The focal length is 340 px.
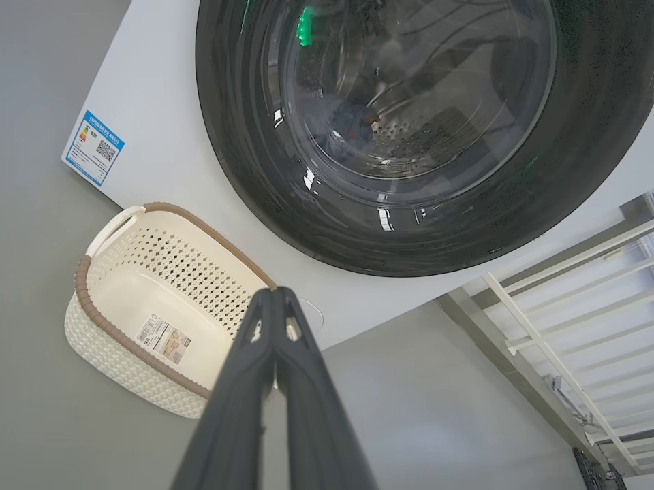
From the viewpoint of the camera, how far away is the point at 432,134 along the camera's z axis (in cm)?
41.4

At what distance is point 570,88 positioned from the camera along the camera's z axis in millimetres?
348

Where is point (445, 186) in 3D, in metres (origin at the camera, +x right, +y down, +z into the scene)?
(0.148, -0.074, 0.448)

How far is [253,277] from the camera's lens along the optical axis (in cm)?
52.0

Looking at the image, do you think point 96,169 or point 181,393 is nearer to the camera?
point 181,393

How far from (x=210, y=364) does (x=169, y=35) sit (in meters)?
0.45

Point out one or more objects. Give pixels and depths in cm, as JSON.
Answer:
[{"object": "white railing", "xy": [597, 305], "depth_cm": 141.4}]

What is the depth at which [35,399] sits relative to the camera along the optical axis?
32.0cm

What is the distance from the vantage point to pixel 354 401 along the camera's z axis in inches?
28.88

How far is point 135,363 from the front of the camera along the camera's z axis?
1.096ft

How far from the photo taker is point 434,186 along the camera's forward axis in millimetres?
452

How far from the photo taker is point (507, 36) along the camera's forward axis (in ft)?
1.12

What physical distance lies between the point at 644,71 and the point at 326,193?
12.65 inches

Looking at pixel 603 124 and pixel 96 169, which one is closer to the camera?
pixel 603 124

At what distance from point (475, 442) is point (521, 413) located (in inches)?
21.23

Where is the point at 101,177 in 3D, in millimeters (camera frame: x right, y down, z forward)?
(-349, -104, 471)

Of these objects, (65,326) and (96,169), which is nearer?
(65,326)

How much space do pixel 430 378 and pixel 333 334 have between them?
0.59 metres
